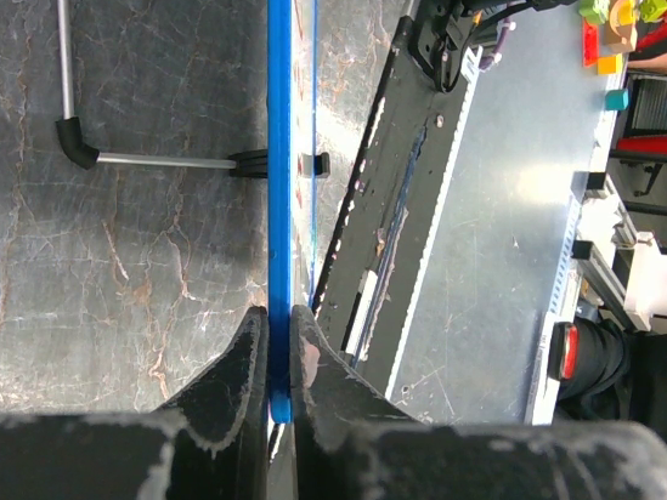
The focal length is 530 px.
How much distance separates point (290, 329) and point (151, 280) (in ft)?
0.589

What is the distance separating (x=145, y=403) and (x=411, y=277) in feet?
0.883

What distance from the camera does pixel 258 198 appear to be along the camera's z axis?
0.335 metres

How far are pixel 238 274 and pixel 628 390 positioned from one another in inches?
39.26

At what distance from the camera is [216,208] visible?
31.1 cm

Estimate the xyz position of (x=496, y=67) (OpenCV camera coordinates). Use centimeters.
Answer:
(17.1, -19.4, 57.4)

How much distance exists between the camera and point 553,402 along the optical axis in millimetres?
787

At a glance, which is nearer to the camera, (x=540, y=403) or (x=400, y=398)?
(x=400, y=398)

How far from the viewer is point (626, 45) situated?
81.2cm

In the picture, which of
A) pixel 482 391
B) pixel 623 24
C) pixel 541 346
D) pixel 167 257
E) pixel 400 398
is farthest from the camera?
pixel 623 24

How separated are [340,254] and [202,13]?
0.194 metres

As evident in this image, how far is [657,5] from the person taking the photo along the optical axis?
2.764 feet

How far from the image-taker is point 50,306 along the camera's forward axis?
24.0 cm

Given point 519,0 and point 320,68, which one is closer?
point 320,68

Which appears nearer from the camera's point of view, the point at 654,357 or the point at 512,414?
the point at 512,414

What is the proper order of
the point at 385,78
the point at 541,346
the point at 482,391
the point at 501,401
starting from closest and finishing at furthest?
1. the point at 385,78
2. the point at 482,391
3. the point at 501,401
4. the point at 541,346

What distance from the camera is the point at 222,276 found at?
12.54 inches

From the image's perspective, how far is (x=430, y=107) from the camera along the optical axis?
479mm

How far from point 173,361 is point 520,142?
497 millimetres

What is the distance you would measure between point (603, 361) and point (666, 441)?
0.161m

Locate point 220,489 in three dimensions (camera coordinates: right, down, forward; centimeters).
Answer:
(-1.0, 2.2, 4.7)

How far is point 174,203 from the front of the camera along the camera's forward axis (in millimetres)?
287

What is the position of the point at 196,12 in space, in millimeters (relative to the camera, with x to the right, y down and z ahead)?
(-77, -133, 288)
